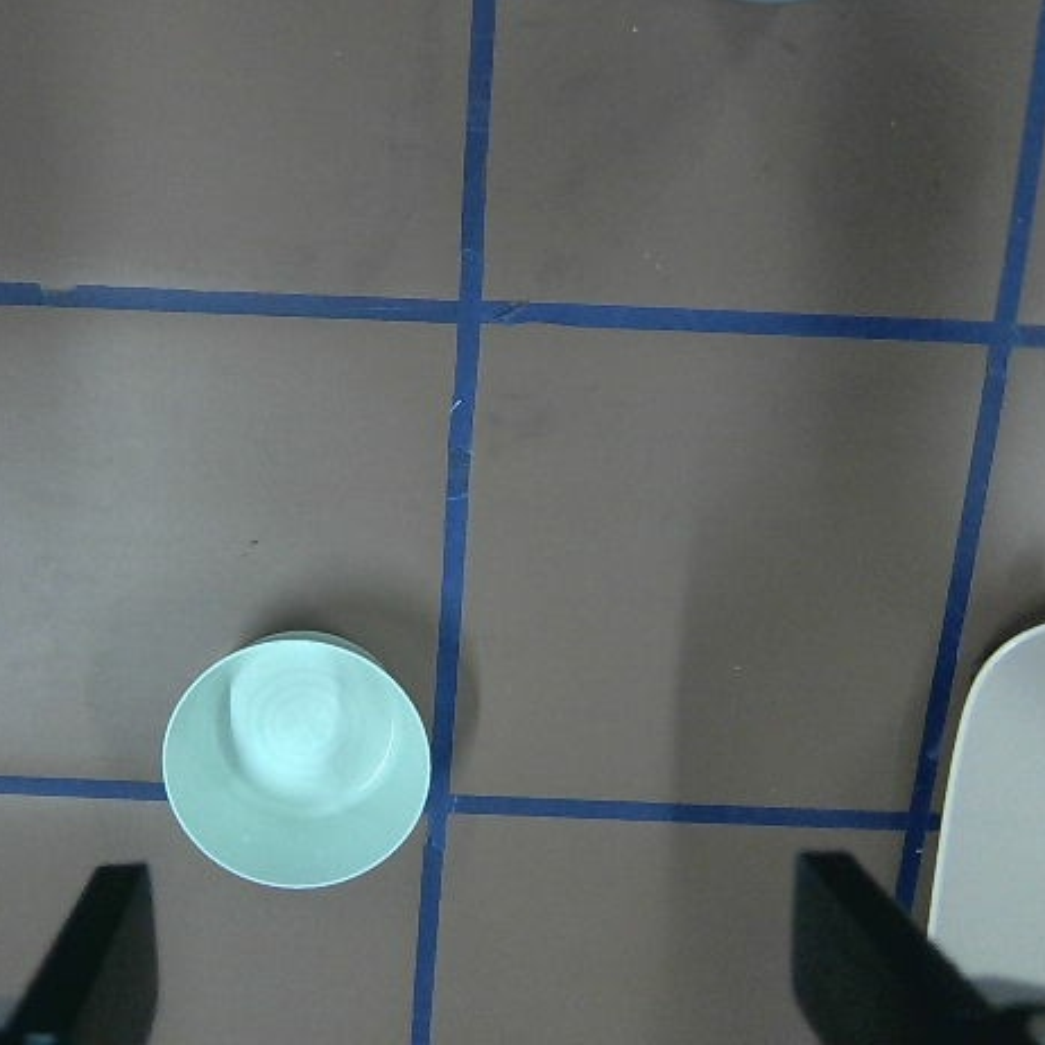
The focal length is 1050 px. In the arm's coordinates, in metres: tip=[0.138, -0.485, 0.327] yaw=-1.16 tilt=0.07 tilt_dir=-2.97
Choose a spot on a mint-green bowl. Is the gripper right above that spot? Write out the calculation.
Mint-green bowl: at (299, 758)
Going straight down, the gripper lands at: (429, 514)
Gap right in the image ≈ -0.064 m
Gap up in the image ≈ -0.123 m
Image right, in the arm's axes = (cos(yaw), sin(yaw)) = (cos(-1.16), sin(-1.16)) = (0.399, -0.917)
Image up, in the arm's axes = (-sin(yaw), cos(yaw)) = (0.917, 0.399)
Move = gap right · image right + gap up · image up = -0.064 · (0.399, -0.917) + (-0.123) · (0.917, 0.399) = (-0.138, 0.010) m
Target = tip + move = (0.138, -0.485) + (-0.138, 0.010) = (0.000, -0.475) m
Distance to move = √((-0.138)² + 0.010²) = 0.138 m
Lined up (within 0.02 m)? 0.138 ≥ 0.02, so no
